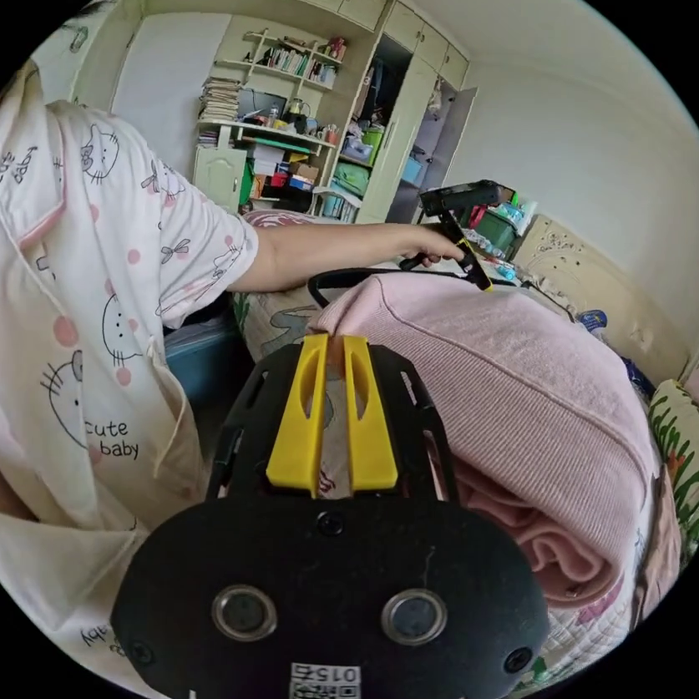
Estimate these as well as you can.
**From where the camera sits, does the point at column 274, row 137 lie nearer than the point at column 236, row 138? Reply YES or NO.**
NO.

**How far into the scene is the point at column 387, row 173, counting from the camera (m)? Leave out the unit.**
2.47

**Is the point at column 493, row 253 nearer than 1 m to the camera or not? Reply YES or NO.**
NO.

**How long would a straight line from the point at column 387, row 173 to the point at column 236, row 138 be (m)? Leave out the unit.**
1.84

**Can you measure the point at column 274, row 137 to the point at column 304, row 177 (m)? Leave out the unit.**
0.56

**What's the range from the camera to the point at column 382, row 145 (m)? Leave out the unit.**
2.17

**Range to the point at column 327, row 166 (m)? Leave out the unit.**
2.12

